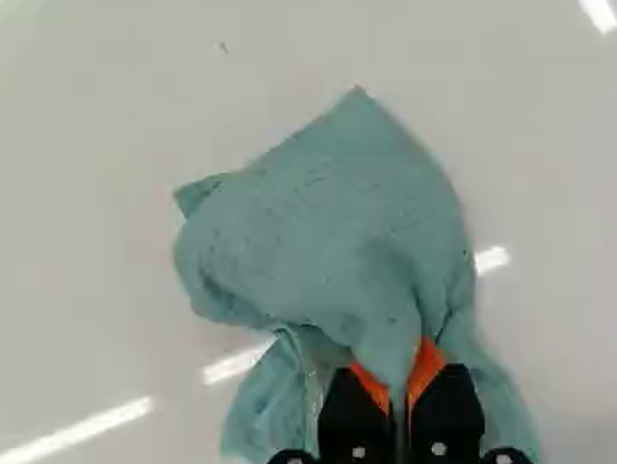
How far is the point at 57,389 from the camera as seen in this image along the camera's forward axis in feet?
0.997

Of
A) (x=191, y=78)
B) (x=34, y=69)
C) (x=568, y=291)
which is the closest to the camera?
(x=568, y=291)

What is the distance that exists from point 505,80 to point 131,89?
25.4 cm

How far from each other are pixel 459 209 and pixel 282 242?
0.296 feet

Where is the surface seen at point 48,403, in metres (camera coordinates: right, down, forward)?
(-0.169, 0.114, 0.305)

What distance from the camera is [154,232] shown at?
11.77 inches

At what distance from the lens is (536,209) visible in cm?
19.5

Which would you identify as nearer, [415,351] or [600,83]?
[415,351]

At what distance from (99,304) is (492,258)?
0.252 m

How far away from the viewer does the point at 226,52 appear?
1.010 feet

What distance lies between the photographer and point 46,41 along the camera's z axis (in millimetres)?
391

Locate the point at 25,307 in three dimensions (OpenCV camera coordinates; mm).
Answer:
(-194, 55, 334)

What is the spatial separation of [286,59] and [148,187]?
0.402ft

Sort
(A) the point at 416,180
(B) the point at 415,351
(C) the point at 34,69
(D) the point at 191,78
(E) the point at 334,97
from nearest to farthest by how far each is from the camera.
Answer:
(B) the point at 415,351
(A) the point at 416,180
(E) the point at 334,97
(D) the point at 191,78
(C) the point at 34,69

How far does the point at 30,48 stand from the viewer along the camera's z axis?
0.398m

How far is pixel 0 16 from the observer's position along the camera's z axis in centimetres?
42.6

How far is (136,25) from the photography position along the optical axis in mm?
350

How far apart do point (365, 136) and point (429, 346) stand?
0.127m

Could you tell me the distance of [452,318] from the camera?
19.0cm

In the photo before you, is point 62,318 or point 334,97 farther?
point 62,318

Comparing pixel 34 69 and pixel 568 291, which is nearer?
pixel 568 291

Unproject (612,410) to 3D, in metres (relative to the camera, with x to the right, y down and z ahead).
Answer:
(0.134, 0.079, 0.158)

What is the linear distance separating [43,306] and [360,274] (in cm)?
24.7
